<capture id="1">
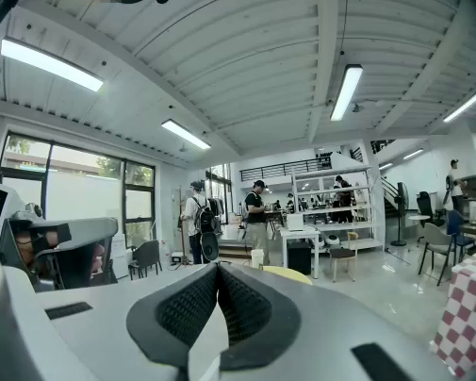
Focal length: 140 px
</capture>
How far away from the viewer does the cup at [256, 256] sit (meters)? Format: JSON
{"answer_m": 0.96}
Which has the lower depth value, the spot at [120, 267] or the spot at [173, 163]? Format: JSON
{"answer": "spot at [120, 267]"}
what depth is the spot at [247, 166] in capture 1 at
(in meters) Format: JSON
{"answer_m": 6.77}
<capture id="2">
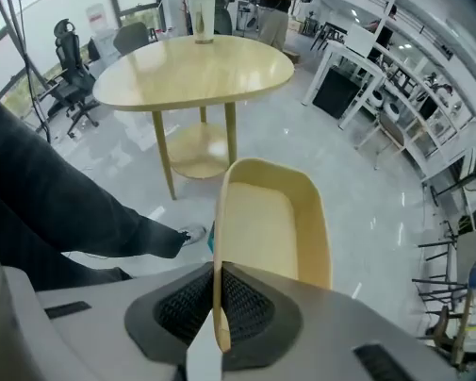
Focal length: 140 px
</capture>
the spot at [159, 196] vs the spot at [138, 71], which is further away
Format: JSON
{"answer": "spot at [159, 196]"}
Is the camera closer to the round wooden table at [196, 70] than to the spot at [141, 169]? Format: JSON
{"answer": true}
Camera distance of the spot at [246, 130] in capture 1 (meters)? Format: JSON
{"answer_m": 3.05}
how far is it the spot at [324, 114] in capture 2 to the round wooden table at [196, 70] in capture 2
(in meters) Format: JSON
{"answer_m": 1.77}
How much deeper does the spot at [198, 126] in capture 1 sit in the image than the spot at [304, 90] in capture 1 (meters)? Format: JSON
{"answer_m": 0.71}
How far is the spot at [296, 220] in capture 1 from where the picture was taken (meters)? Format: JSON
{"answer_m": 2.33}
